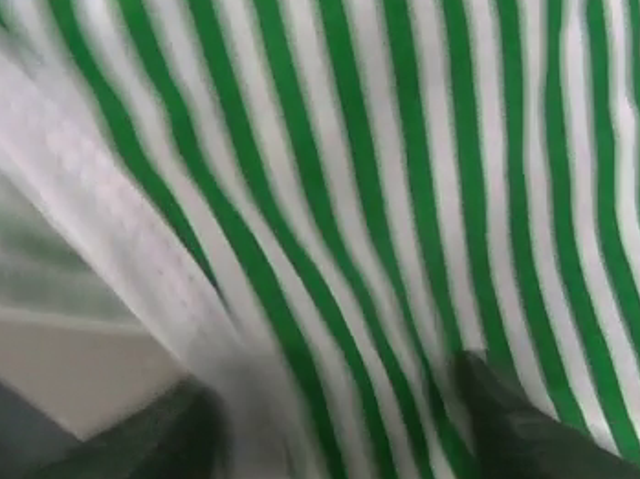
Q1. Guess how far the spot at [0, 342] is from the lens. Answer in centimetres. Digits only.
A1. 24.1

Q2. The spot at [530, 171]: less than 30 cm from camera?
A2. yes

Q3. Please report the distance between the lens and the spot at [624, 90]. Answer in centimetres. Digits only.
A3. 14.7

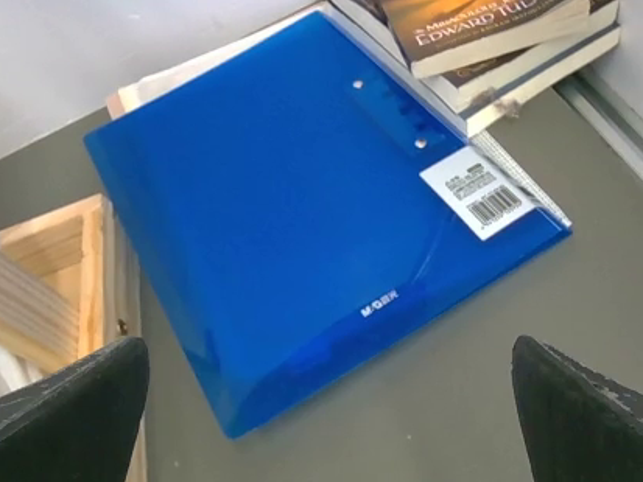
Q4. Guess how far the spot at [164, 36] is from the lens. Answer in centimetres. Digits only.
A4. 58.0

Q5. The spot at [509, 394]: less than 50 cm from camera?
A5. yes

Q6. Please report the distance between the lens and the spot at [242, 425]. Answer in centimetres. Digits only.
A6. 35.0

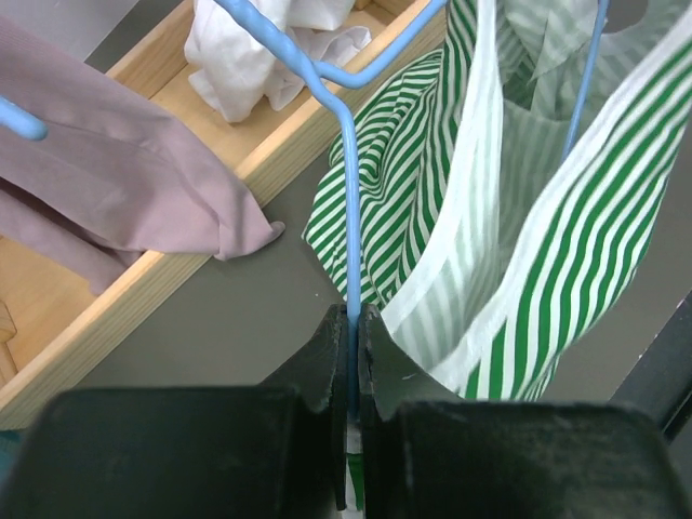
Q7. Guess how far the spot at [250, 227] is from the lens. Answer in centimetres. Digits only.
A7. 36.7

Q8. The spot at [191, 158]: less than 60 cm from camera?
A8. yes

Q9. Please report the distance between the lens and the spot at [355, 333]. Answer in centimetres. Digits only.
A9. 11.9

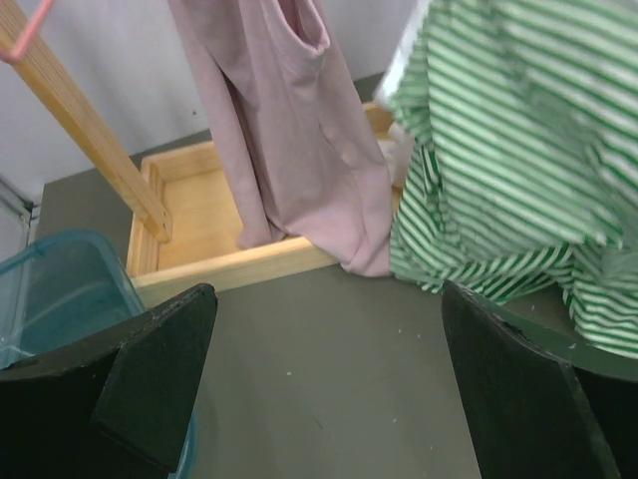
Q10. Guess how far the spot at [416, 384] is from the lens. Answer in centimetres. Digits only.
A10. 39.6

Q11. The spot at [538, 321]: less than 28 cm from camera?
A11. no

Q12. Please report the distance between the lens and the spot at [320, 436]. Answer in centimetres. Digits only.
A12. 38.1

